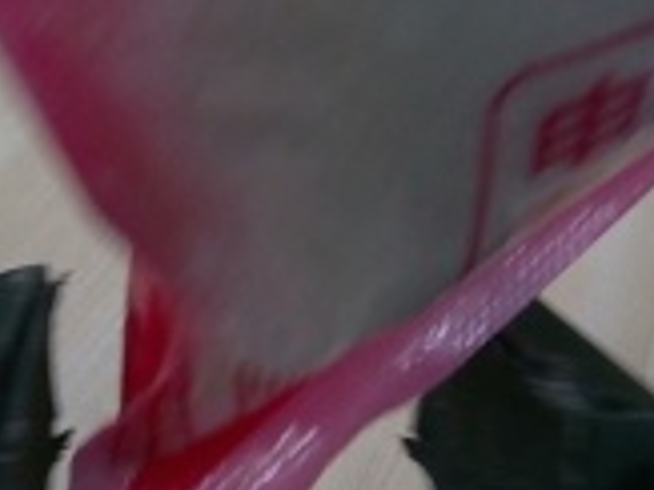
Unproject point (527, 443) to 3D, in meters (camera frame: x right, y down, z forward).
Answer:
(0.017, 0.017, 0.080)

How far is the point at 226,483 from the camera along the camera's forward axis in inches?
3.14

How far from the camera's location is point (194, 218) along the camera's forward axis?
64 mm

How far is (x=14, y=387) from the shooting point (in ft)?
0.244

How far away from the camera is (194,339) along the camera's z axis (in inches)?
2.87

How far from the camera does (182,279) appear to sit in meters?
0.068

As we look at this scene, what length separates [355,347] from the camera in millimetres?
77

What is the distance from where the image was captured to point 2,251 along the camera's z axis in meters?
0.169

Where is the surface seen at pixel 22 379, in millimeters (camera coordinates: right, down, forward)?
(-28, 12, 76)

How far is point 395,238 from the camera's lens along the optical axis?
0.227 feet

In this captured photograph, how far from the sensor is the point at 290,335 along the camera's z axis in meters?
0.074

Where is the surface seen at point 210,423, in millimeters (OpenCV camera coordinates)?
(-11, 16, 79)
